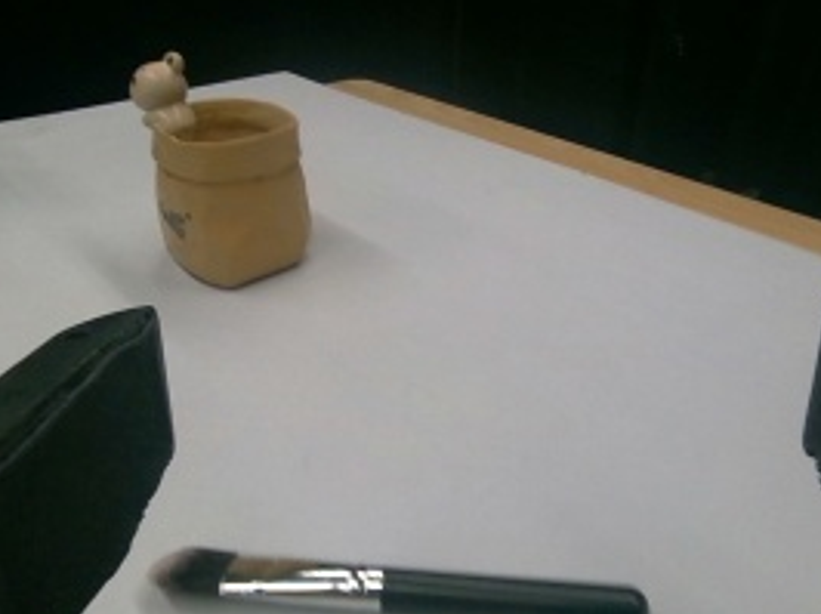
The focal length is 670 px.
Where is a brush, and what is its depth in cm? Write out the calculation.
Pixel: (402, 590)
Edges: (155, 570), (647, 612)
Size in pixels = √((647 − 155)² + (612 − 570)²) = 494 px
Physical size ≈ 14.2 cm
Distance = focal length × physical size ÷ size in pixels = 670 × 14.2 ÷ 494 = 19.3 cm
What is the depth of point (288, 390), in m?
0.276
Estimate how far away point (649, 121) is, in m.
1.617
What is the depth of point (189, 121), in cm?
33.4
